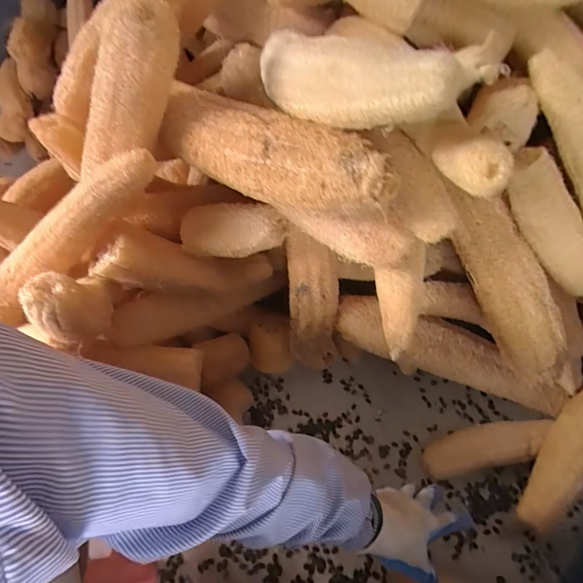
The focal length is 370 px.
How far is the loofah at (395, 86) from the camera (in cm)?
35.7
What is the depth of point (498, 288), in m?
0.488
